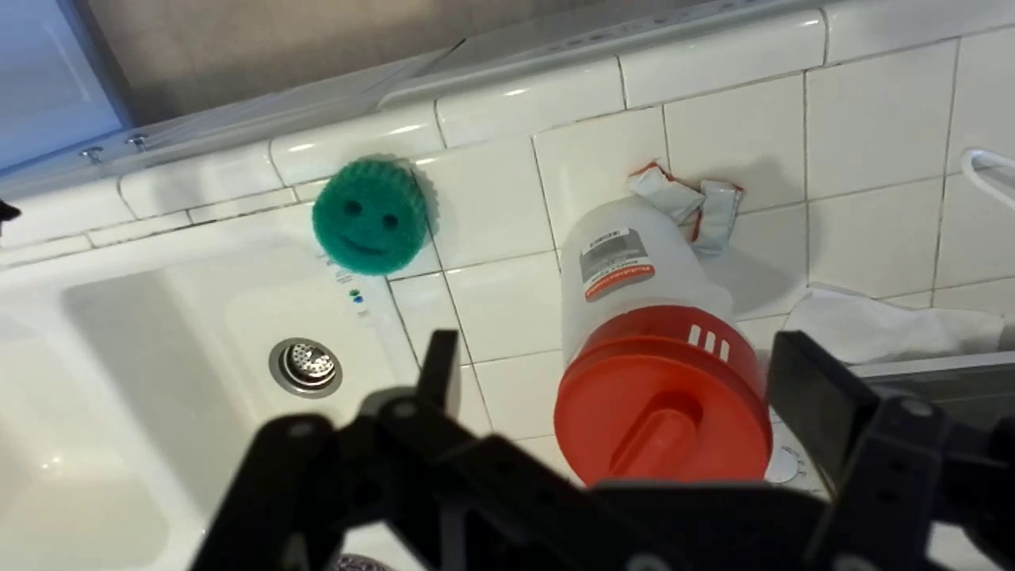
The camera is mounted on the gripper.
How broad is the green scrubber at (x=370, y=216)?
Best guess: 10.1 cm.
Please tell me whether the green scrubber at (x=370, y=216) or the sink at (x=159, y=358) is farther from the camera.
I'd go with the sink.
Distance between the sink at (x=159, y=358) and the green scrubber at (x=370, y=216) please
My estimate is 48.3 cm.
